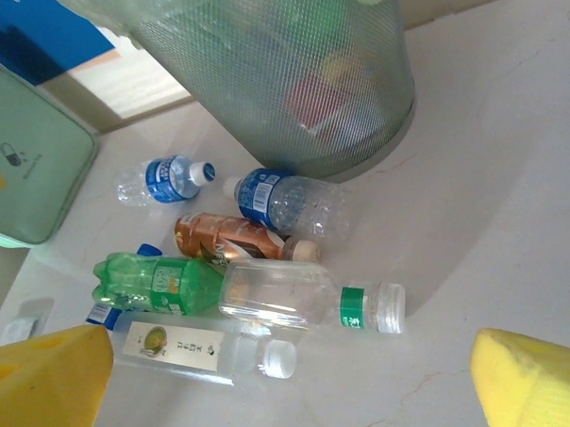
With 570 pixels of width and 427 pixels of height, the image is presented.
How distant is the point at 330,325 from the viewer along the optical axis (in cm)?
34.5

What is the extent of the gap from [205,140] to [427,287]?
1.350 feet

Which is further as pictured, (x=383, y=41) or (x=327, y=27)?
(x=383, y=41)

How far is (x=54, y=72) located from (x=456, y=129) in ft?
2.348

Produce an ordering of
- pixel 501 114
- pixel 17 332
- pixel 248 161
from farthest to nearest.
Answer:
pixel 17 332 > pixel 248 161 > pixel 501 114

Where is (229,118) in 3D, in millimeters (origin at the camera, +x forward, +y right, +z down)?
(357, -53, -92)

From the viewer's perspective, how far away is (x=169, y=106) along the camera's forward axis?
28.78 inches

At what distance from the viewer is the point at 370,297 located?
29.9cm

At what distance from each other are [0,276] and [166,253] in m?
0.414

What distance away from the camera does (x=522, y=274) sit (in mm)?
293

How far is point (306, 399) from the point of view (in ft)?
1.059

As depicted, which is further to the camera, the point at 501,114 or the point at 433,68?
the point at 433,68

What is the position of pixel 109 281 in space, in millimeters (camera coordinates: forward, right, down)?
(387, -184, 71)

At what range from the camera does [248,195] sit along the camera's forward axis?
1.299 ft

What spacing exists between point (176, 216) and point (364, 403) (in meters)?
0.355

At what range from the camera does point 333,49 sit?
0.953 ft

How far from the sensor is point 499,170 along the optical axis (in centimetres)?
34.5

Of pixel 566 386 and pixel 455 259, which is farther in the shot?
pixel 455 259

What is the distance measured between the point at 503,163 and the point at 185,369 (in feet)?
1.152

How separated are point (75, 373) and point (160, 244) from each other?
0.455 m

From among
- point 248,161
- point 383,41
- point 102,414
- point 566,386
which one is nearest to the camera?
point 566,386

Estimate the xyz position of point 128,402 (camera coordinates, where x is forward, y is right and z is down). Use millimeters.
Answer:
(409, -174, 211)

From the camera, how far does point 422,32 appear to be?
0.486 m
